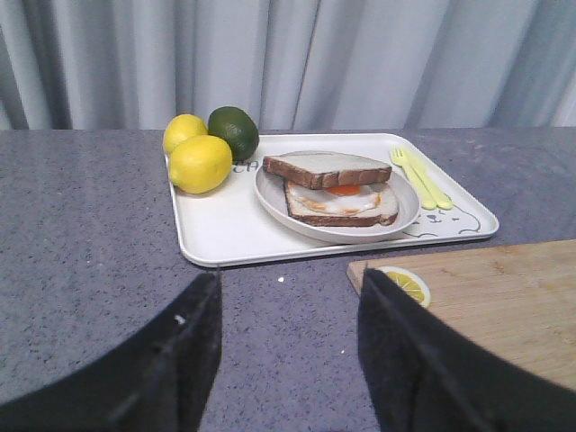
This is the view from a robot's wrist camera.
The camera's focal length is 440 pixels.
Tell the distance of the fingers tips to the egg. (Unit: mm) Format: JSON Answer: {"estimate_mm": 393}
In which direction and by how much should the end effector translate sideways to align with the cutting board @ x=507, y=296, in mm? Format: JSON Positive means left. Answer: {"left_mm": -215}
Please report the left/right offset of the bread @ x=315, y=170 from the gripper. (Unit: mm) Format: JSON Use signs: + is left. Answer: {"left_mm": -34}
